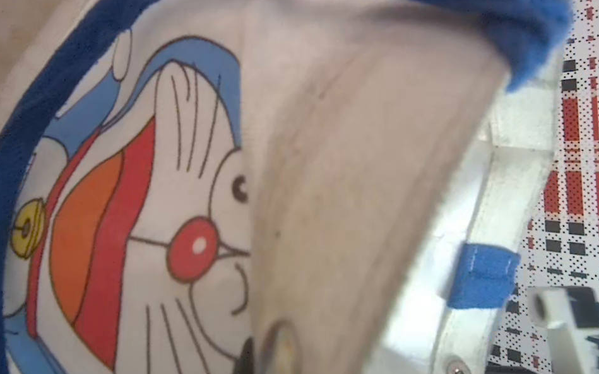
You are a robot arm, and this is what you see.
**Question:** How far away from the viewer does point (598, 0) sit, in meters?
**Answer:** 0.716 meters

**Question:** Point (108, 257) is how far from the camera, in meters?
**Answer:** 0.127 meters

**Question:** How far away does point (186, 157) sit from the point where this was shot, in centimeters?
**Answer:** 12.4 centimeters

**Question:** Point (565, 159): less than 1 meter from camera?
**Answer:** yep

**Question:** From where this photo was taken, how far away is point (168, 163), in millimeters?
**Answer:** 126 millimeters

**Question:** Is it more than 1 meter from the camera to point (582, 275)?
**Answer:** nope

